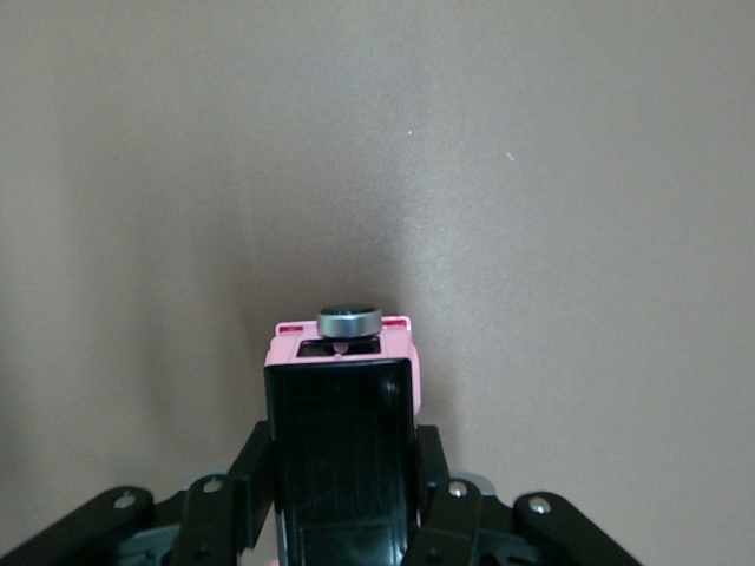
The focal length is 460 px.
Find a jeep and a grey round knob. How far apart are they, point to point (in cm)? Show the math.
Jeep: at (341, 408), depth ≈ 13.3 cm
Grey round knob: at (350, 321), depth ≈ 14.2 cm
Offset across the image ≈ 2.5 cm
Depth offset = 14.2 - 13.3 = 0.9 cm
Distance = √(offset across the image² + depth offset²) = √(2.5² + 0.9²) = 2.7 cm
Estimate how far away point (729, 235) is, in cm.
18.9
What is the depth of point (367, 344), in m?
0.144
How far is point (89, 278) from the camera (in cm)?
17.6
